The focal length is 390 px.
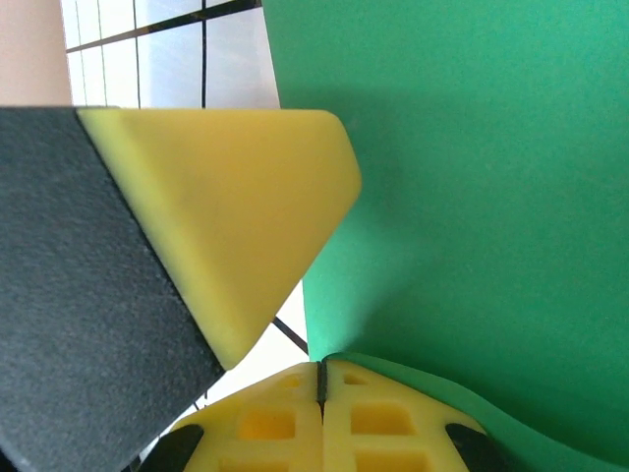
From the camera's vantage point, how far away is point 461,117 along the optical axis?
0.069m

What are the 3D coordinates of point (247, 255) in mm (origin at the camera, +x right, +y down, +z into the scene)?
(-8, 2, 49)

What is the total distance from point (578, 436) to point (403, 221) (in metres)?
0.047

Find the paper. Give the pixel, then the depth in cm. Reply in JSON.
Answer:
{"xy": [472, 197], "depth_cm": 7.0}

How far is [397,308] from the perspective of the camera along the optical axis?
8.8 centimetres

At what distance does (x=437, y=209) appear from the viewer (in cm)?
7.6

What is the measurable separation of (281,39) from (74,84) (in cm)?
43.3

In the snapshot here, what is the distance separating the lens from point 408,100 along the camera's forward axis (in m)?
0.078

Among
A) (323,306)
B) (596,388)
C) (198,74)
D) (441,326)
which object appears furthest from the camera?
(198,74)

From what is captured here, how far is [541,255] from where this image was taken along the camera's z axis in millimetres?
62

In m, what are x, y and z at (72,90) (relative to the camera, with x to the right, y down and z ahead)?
(-0.285, -0.176, 0.452)

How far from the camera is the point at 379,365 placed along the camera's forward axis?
3.40 inches

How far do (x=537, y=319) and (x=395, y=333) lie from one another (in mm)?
33

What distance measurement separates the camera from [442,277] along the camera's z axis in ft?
0.254

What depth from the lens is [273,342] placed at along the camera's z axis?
0.138 m

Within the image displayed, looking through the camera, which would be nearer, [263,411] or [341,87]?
[263,411]

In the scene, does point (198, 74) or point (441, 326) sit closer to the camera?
point (441, 326)

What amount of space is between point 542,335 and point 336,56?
2.87 inches
